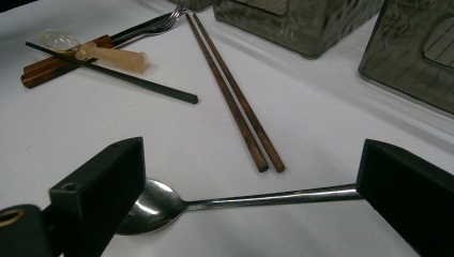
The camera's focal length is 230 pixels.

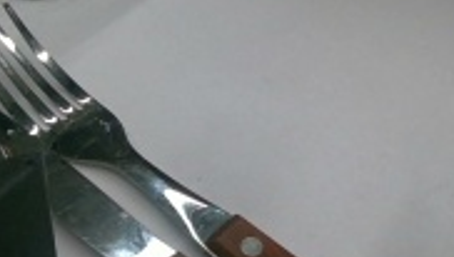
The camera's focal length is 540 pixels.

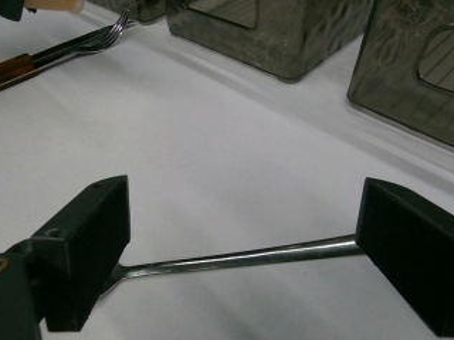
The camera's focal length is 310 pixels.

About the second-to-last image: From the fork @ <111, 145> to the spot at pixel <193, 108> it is 1.3 in.
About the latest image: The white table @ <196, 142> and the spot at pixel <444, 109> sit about 5.5 in from each other.
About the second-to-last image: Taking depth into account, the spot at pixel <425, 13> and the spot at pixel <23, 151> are 6.8 in apart.
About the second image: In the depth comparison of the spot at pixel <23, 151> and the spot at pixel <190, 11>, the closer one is the spot at pixel <23, 151>.
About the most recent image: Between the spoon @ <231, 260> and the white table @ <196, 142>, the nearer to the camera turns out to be the spoon.
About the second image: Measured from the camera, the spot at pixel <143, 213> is 6.2 in away.
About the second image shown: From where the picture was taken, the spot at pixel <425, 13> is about 9.3 in away.
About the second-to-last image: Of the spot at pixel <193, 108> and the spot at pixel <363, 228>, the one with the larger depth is the spot at pixel <193, 108>.
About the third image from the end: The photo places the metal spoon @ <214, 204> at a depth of 5.4 in.
